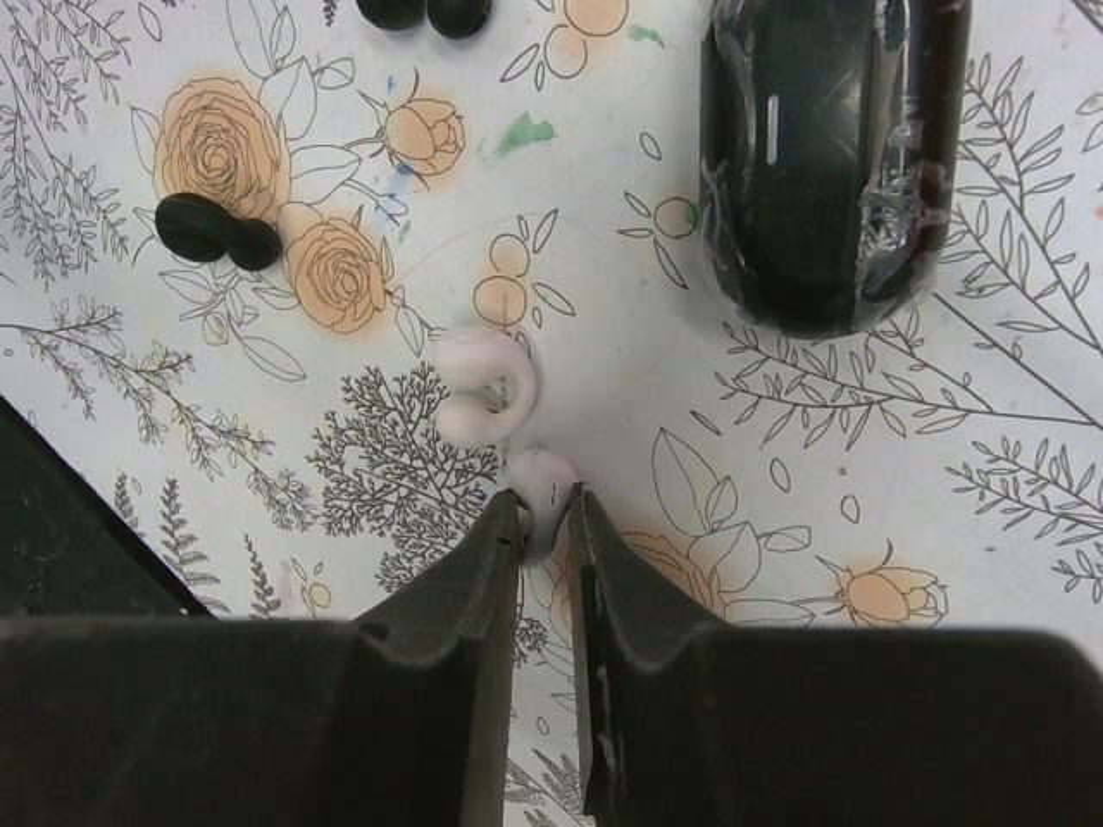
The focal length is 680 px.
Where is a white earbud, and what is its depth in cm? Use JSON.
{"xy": [476, 357], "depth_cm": 14.2}
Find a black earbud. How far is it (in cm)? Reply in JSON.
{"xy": [193, 224], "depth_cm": 14.8}
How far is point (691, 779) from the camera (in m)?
0.040
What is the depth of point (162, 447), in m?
0.196
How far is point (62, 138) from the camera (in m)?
0.178
